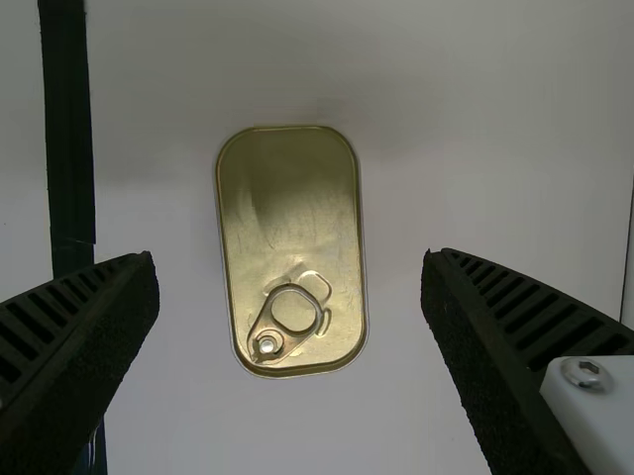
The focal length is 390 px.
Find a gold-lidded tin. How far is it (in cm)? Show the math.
Position in the image: (287, 180)
Opposite edges: (284, 127), (298, 374)
Apparent size = sqrt((298 - 284)^2 + (374 - 127)^2) = 247 px
Real size ≈ 9.7 cm
Depth = focal length * real size / apparent size = 390 * 9.7 / 247 = 15.3 cm
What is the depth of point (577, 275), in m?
0.231
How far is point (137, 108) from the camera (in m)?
0.181
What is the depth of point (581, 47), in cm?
21.5
